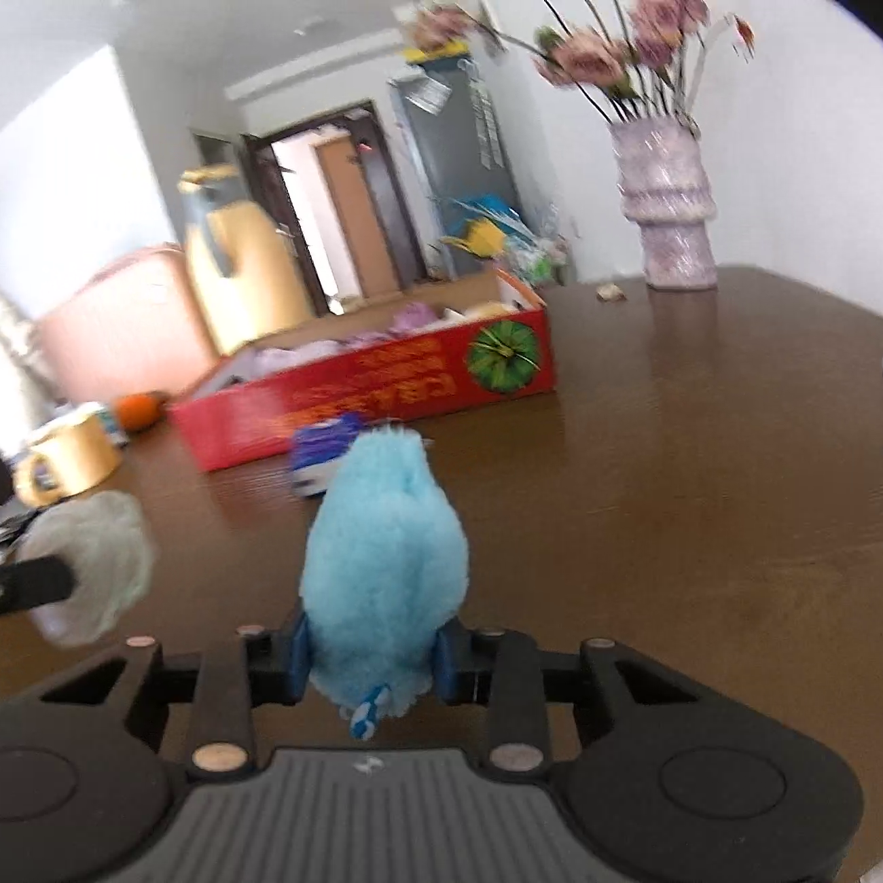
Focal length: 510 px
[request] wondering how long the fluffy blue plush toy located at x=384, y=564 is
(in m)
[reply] Approximately 0.07 m.
